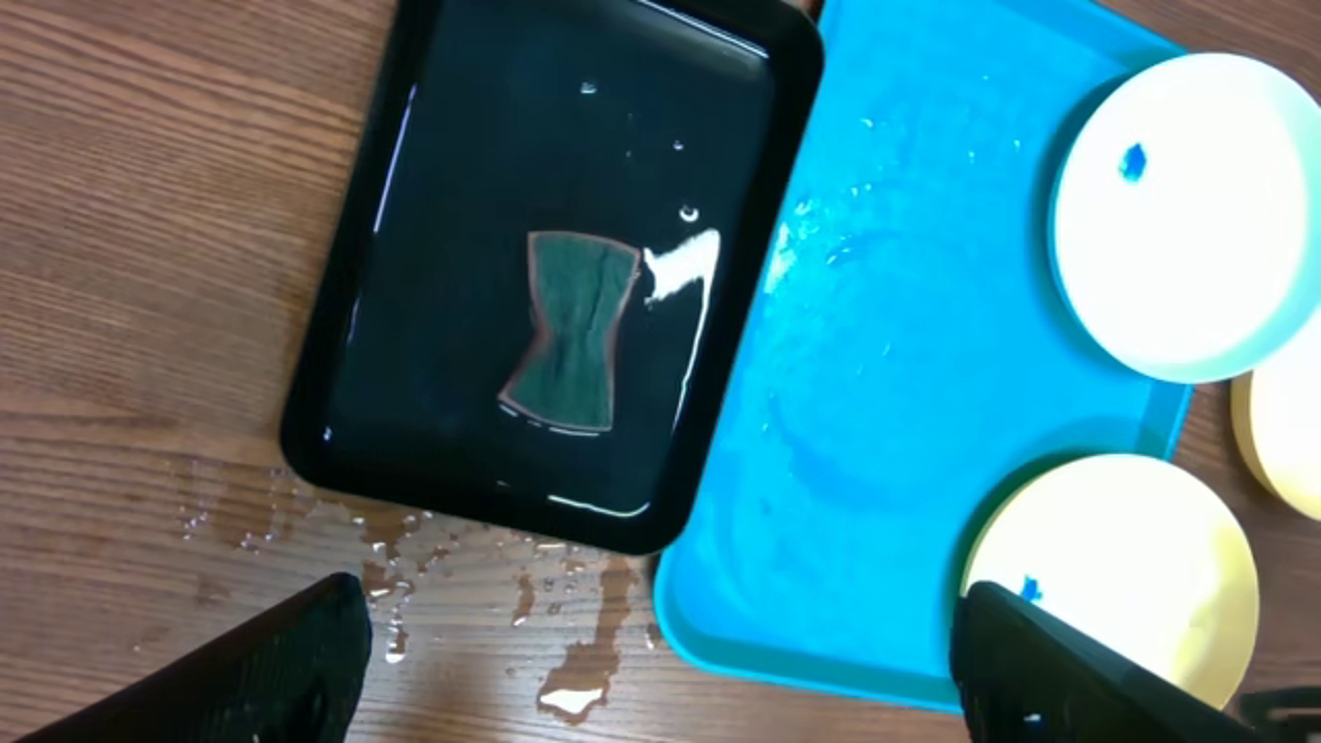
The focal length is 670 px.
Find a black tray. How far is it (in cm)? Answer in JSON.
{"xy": [585, 122], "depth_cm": 32.9}
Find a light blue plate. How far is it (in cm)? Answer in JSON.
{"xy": [923, 384], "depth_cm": 38.7}
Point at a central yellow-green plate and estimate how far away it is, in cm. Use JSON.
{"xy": [1111, 543], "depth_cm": 41.3}
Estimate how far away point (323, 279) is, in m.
0.280
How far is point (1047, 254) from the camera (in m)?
0.397
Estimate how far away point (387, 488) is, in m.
0.322
